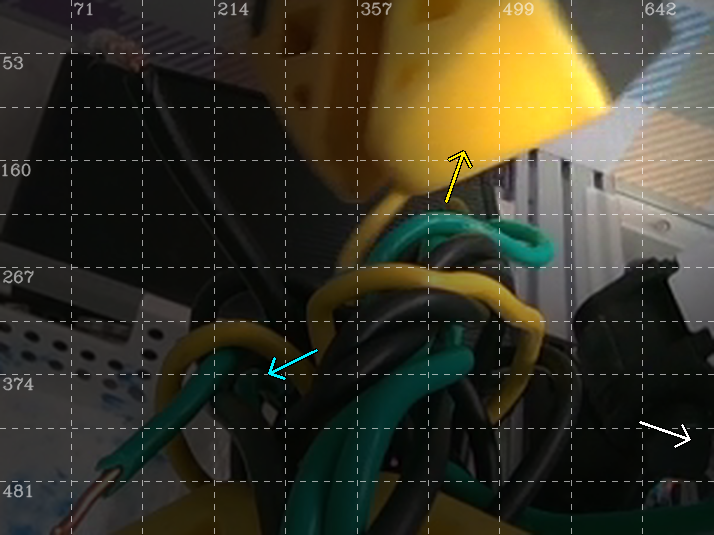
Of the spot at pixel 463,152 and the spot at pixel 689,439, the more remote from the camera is the spot at pixel 689,439.
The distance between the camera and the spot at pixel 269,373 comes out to 9.8 cm.
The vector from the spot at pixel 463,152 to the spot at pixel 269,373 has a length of 6.7 cm.
